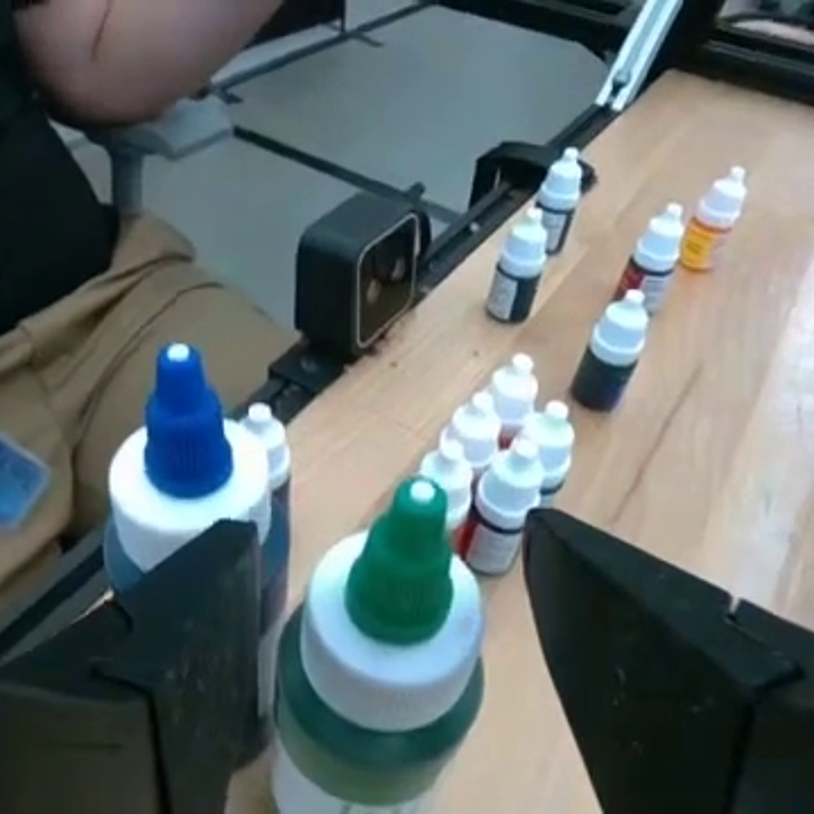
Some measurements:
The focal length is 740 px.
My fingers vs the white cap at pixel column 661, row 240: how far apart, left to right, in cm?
12.8 cm to the right
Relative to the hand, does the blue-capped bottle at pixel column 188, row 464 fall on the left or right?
left
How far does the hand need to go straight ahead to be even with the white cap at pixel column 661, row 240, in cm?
21.2 cm
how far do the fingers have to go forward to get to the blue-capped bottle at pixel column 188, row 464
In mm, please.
10 mm
